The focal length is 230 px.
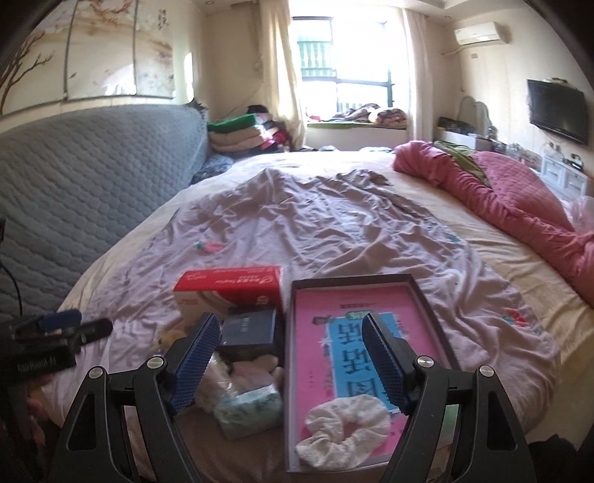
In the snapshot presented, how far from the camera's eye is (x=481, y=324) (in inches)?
10.59

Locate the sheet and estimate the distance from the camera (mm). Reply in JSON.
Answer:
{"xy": [334, 230], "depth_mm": 596}

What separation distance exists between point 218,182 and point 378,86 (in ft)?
10.840

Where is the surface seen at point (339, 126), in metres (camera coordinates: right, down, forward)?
(0.612, -1.655, 2.608)

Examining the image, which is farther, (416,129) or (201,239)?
(416,129)

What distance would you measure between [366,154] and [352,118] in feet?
5.377

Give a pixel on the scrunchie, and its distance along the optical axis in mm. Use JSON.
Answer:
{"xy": [345, 424], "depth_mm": 194}

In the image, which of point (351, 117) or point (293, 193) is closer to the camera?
point (293, 193)

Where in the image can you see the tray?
(426,297)

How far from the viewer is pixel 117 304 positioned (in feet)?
1.279

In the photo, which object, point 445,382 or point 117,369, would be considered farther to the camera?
point 117,369

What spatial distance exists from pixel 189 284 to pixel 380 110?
125.20 inches

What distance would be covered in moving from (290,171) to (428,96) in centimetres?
260.1

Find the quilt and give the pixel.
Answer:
[520, 193]

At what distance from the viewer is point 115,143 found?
0.664 m

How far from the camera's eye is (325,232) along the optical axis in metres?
0.598

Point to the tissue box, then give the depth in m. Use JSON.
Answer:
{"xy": [230, 286], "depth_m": 0.328}

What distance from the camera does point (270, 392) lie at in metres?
0.214

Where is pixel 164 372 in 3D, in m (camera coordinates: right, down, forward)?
(-0.047, 0.043, 0.067)

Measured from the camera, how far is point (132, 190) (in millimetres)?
783

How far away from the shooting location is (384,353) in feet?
0.270

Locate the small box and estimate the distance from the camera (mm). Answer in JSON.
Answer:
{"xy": [248, 330], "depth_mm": 282}

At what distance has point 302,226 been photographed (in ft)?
2.060
